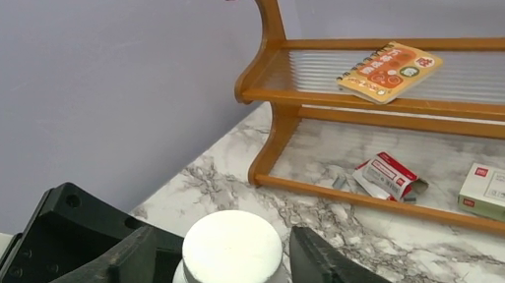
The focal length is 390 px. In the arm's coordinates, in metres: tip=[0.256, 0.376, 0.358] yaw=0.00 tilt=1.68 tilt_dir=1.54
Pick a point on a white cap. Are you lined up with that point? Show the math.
White cap: at (232, 249)
Where the gripper would land if it went straight down: (224, 237)
Gap right in the image ≈ 0.004 m
Gap up in the image ≈ -0.006 m
Image right, in the arm's axes = (cos(yaw), sin(yaw)) = (cos(0.00), sin(0.00)) = (1.000, 0.000)
Image up, in the arm's axes = (-sin(yaw), cos(yaw)) = (0.000, 1.000)
Move = gap right × image right + gap up × image up = 0.004 × (1.000, 0.000) + (-0.006) × (0.000, 1.000) = (0.004, -0.006) m
New position = tip + move = (0.256, 0.376) + (0.004, -0.006) = (0.260, 0.370) m
Length of the move = √(0.004² + (-0.006)²) = 0.007 m
Lined up (within 0.02 m)? 0.007 < 0.02, so yes
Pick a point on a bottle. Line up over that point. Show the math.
Bottle: at (230, 282)
Where the gripper would land if it went straight down: (224, 237)
Gap right in the image ≈ 0.002 m
Gap up in the image ≈ -0.019 m
Image right, in the arm's axes = (cos(yaw), sin(yaw)) = (cos(0.00), sin(0.00)) = (1.000, 0.000)
Image up, in the arm's axes = (-sin(yaw), cos(yaw)) = (0.000, 1.000)
Move = gap right × image right + gap up × image up = 0.002 × (1.000, 0.000) + (-0.019) × (0.000, 1.000) = (0.002, -0.019) m
New position = tip + move = (0.256, 0.376) + (0.002, -0.019) = (0.258, 0.357) m
Length of the move = √(0.002² + (-0.019)²) = 0.019 m
Lined up to begin with (within 0.02 m)? 0.019 < 0.02, so yes
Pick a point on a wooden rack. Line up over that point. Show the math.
Wooden rack: at (291, 74)
Where the gripper would land if it went straight down: (224, 237)
Gap right in the image ≈ 0.039 m
Gap up in the image ≈ 0.409 m
Image right, in the arm's axes = (cos(yaw), sin(yaw)) = (cos(0.00), sin(0.00)) = (1.000, 0.000)
Image up, in the arm's axes = (-sin(yaw), cos(yaw)) = (0.000, 1.000)
Move = gap right × image right + gap up × image up = 0.039 × (1.000, 0.000) + 0.409 × (0.000, 1.000) = (0.039, 0.409) m
New position = tip + move = (0.256, 0.376) + (0.039, 0.409) = (0.295, 0.785) m
Length of the move = √(0.039² + 0.409²) = 0.411 m
Lined up to begin with (within 0.02 m)? 0.411 ≥ 0.02, so no
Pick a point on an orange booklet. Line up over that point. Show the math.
Orange booklet: at (397, 67)
Where the gripper would land if it went straight down: (224, 237)
Gap right in the image ≈ 0.162 m
Gap up in the image ≈ 0.336 m
Image right, in the arm's axes = (cos(yaw), sin(yaw)) = (cos(0.00), sin(0.00)) = (1.000, 0.000)
Image up, in the arm's axes = (-sin(yaw), cos(yaw)) = (0.000, 1.000)
Move = gap right × image right + gap up × image up = 0.162 × (1.000, 0.000) + 0.336 × (0.000, 1.000) = (0.162, 0.336) m
New position = tip + move = (0.256, 0.376) + (0.162, 0.336) = (0.418, 0.712) m
Length of the move = √(0.162² + 0.336²) = 0.373 m
Lined up to begin with (within 0.02 m)? 0.373 ≥ 0.02, so no
